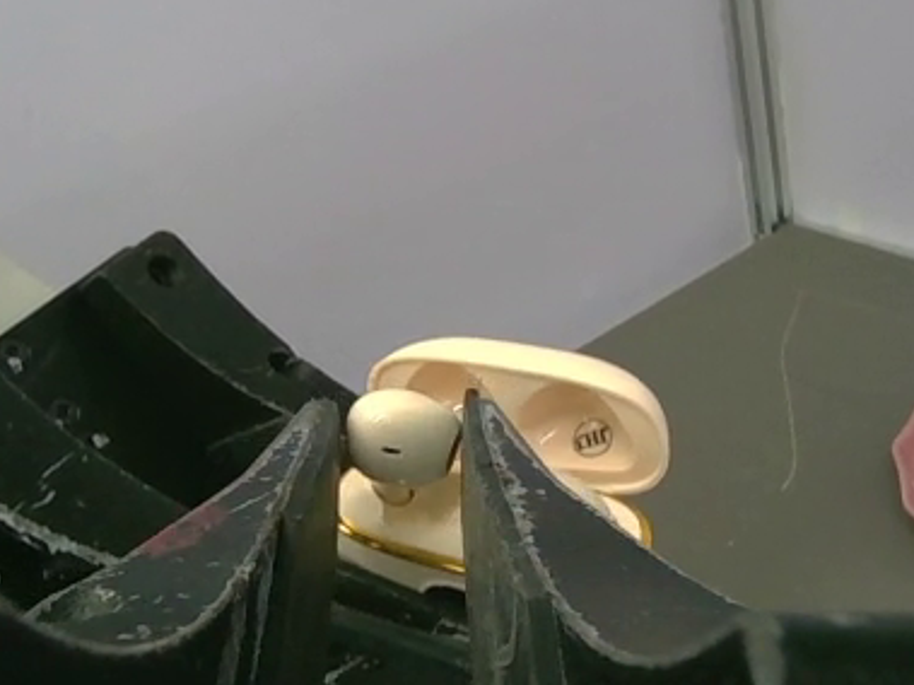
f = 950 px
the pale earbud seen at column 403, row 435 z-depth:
14.2 centimeters
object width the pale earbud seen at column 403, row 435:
1.6 centimeters
